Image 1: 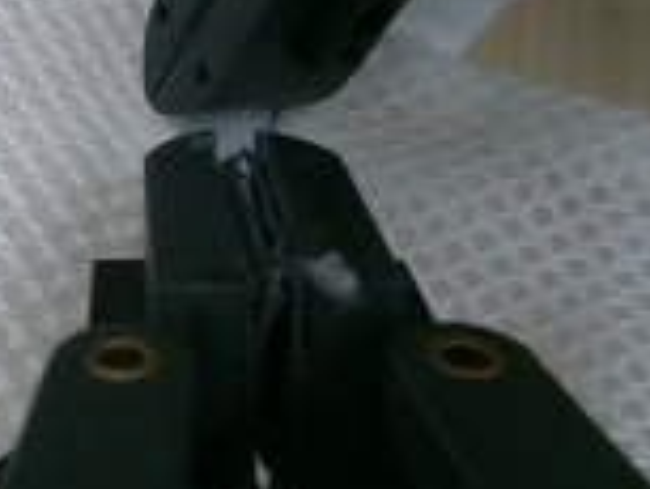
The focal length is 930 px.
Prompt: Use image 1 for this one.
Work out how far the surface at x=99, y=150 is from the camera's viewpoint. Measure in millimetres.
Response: 119mm or so.

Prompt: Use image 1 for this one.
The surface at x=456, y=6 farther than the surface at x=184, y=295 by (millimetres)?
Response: Close to 60mm.

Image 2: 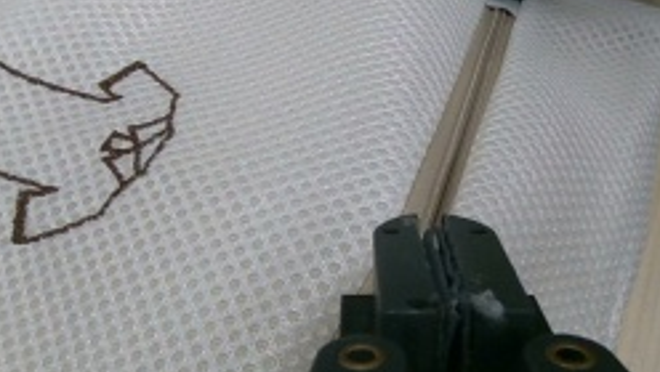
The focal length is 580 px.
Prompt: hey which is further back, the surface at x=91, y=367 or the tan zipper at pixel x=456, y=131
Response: the tan zipper at pixel x=456, y=131

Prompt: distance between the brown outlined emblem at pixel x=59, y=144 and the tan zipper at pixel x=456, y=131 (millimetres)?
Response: Around 120mm, point to point.

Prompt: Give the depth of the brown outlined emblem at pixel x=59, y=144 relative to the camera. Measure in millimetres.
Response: About 176mm from the camera.

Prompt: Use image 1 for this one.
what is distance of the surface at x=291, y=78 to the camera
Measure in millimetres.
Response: Estimated at 110mm.

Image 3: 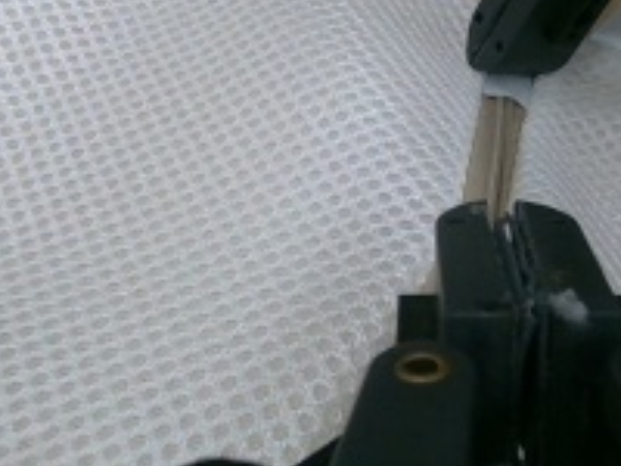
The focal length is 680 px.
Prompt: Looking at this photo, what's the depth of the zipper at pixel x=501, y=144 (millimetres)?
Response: Somewhere near 162mm.

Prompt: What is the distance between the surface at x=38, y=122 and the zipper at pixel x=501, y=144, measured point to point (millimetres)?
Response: roughly 112mm

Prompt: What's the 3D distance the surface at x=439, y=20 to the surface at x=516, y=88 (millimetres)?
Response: The distance is about 30mm.

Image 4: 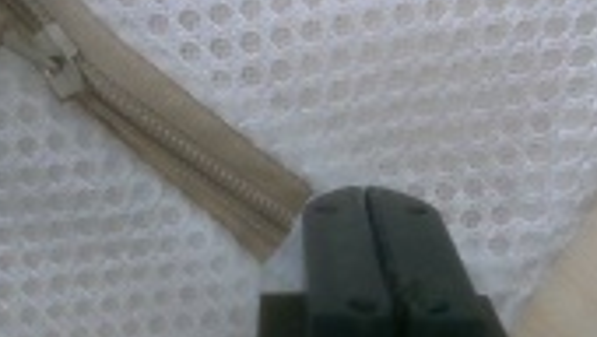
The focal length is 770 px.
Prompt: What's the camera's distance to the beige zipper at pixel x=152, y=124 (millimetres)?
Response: About 110mm.

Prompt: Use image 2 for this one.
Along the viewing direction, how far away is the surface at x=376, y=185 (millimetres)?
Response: Estimated at 173mm.

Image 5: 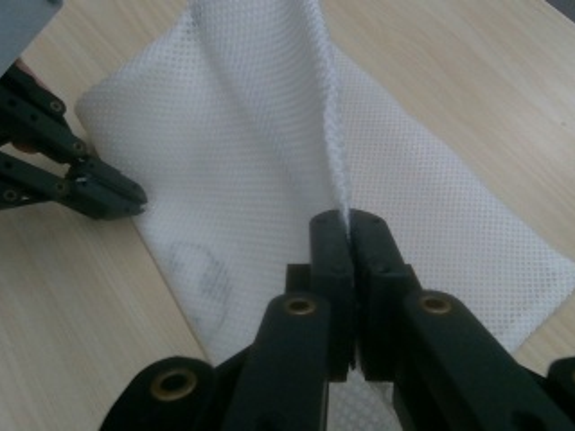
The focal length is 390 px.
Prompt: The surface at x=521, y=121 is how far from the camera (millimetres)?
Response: The surface at x=521, y=121 sits about 286mm away.

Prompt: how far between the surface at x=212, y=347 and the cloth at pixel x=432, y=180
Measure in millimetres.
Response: Approximately 182mm.

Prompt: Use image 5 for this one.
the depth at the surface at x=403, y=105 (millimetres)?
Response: The depth is 299mm.

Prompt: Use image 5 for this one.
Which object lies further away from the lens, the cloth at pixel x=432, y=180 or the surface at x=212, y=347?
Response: It's the cloth at pixel x=432, y=180.

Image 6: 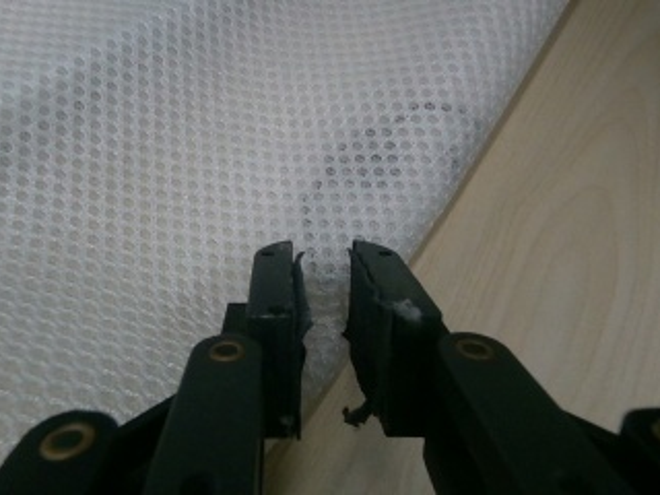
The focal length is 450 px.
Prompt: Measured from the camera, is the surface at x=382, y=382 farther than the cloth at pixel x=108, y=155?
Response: No

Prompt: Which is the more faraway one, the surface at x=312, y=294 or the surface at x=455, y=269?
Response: The surface at x=455, y=269 sits farther back.

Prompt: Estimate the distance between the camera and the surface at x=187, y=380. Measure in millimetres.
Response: Its depth is about 60mm.

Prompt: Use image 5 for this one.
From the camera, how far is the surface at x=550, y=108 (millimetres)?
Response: Estimated at 288mm.

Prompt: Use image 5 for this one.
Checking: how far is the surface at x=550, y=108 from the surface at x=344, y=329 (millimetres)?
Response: I get 301mm.

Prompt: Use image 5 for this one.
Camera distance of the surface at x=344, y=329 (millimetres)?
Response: Roughly 80mm from the viewpoint.

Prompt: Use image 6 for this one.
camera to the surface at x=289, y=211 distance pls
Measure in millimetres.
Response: I'd estimate 118mm.

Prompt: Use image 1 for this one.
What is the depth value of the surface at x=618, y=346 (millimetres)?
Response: Somewhere near 123mm.

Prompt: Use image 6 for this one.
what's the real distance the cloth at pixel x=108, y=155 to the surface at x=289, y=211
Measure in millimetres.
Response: They're about 54mm apart.

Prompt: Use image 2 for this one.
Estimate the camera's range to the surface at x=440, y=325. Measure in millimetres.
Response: Looks like 78mm.

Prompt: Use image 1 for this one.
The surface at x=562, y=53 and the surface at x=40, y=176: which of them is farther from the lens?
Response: It's the surface at x=562, y=53.

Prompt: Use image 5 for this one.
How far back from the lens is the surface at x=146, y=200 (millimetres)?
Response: The surface at x=146, y=200 sits about 243mm away.

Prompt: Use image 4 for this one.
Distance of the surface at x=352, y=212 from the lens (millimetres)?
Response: Its depth is about 88mm.

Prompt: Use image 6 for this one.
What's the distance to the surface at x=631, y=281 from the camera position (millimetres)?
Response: Approximately 140mm.

